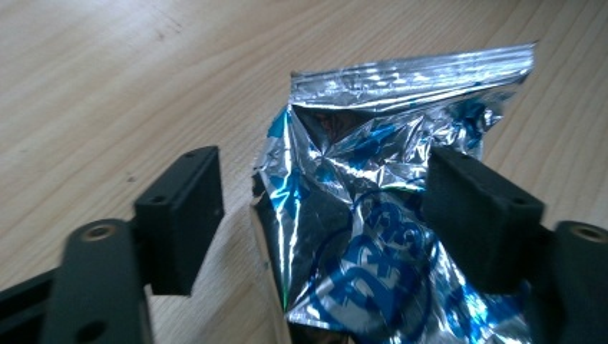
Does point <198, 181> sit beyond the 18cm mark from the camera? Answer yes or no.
No.

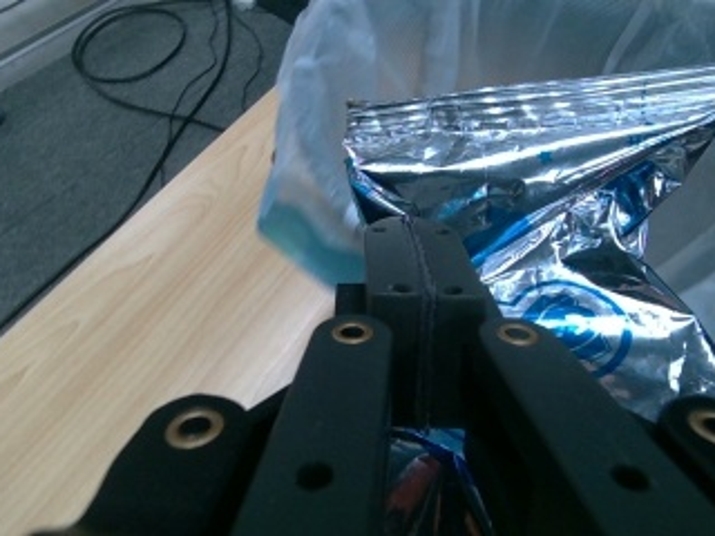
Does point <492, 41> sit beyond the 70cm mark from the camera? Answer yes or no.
No.

